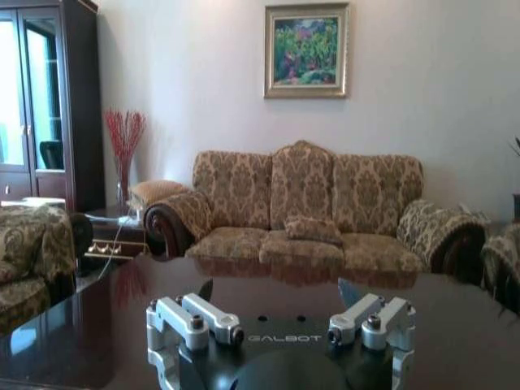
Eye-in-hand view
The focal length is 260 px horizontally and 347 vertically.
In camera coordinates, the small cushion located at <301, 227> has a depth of 1.93 m.
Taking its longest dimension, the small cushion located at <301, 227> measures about 0.40 m.
